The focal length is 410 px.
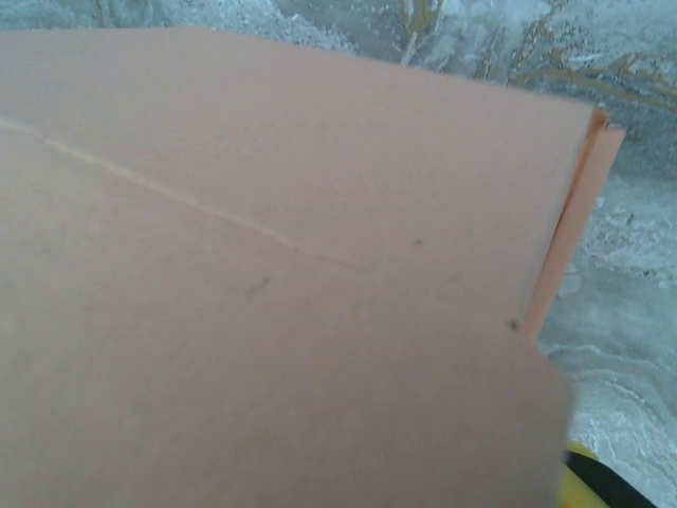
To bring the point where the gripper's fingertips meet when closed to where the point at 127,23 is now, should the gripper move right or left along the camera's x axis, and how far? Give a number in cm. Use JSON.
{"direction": "left", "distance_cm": 12.0}

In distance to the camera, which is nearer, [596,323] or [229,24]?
[596,323]

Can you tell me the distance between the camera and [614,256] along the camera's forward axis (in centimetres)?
13.4

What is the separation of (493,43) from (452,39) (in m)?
0.016

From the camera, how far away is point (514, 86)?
0.495 ft

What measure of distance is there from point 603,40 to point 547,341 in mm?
105

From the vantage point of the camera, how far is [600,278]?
0.444ft

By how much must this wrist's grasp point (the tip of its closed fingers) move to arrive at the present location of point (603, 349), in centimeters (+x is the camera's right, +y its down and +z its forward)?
(8.5, -0.4, 4.0)

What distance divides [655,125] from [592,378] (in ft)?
0.278

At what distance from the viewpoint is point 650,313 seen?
0.425 ft

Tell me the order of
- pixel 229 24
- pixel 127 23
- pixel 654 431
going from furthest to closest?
pixel 127 23
pixel 229 24
pixel 654 431

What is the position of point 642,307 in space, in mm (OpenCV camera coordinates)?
(97, 17, 130)

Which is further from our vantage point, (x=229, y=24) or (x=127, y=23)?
(x=127, y=23)

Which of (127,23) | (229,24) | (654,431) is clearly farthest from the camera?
(127,23)

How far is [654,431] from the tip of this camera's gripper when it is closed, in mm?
104

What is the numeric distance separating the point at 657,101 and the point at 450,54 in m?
0.072

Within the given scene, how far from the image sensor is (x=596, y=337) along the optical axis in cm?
13.4

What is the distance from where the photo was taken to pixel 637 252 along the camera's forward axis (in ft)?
0.433

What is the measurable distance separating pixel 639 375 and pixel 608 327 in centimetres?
1.7

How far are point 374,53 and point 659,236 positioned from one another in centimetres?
12.5

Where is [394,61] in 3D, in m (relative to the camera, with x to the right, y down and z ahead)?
(0.022, -0.079, 0.168)

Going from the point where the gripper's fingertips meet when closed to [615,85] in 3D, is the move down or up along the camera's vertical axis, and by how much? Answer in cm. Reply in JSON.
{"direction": "up", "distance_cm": 9.3}

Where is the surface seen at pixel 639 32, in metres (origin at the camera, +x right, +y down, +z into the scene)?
(0.100, -0.074, 0.137)

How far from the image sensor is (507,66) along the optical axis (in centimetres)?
15.2

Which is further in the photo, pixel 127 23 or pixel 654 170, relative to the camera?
pixel 127 23

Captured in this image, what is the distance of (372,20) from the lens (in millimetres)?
174

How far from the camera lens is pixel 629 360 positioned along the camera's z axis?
5.14 inches
